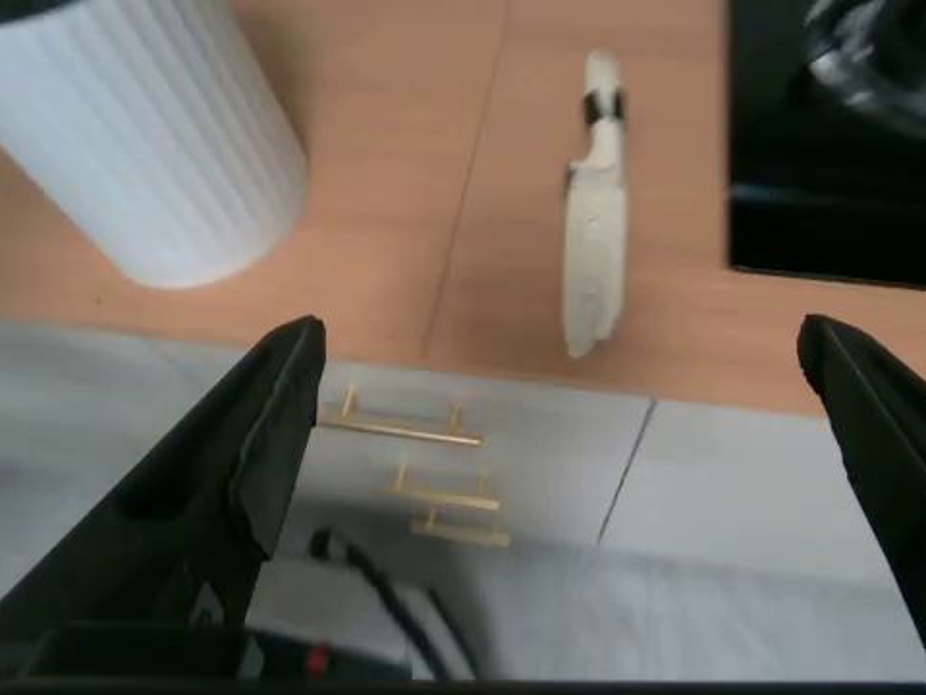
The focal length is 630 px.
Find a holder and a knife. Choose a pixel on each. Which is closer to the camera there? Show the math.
Holder: at (118, 134), depth ≈ 32.5 cm
Knife: at (595, 213), depth ≈ 43.1 cm
Depths: 32.5 < 43.1
Closer: holder
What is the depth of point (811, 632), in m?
1.023
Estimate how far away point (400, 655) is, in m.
1.054
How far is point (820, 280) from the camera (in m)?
0.414
